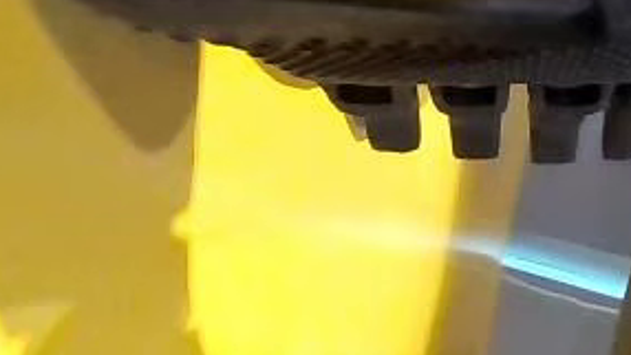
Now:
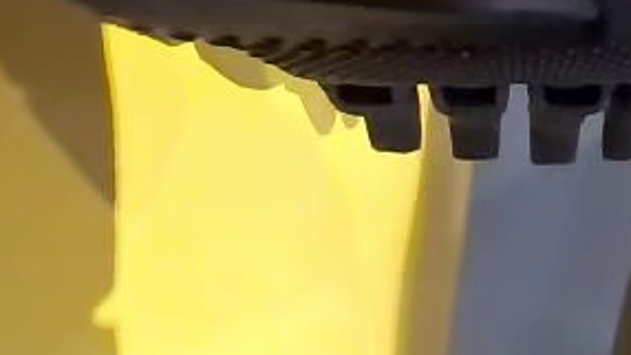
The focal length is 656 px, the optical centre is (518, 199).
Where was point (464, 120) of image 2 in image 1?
on the gripper
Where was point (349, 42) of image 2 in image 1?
on the gripper
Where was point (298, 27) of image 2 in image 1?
on the gripper
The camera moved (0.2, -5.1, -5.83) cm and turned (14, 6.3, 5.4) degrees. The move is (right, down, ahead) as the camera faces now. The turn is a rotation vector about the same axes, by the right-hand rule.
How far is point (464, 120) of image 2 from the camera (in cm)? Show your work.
Match in image 1: it moves with the camera, so can't triangulate
Depth ≈ 11.8 cm
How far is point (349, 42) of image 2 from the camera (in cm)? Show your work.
Match in image 1: it moves with the camera, so can't triangulate
Depth ≈ 6.8 cm
